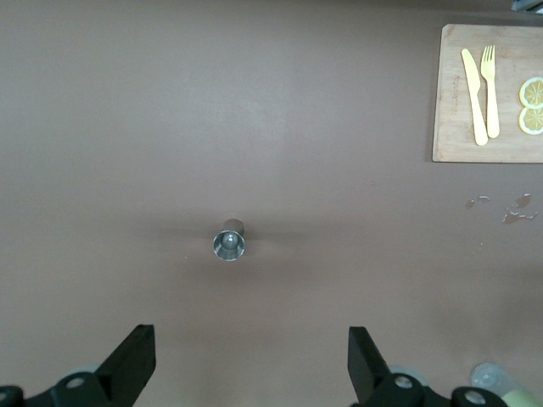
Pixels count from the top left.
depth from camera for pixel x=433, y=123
60.2 centimeters
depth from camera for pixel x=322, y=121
59.0 centimeters
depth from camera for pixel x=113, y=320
62.6 centimeters
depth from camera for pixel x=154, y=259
61.2 centimeters
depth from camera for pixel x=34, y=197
57.8 centimeters
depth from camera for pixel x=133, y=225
59.9 centimeters
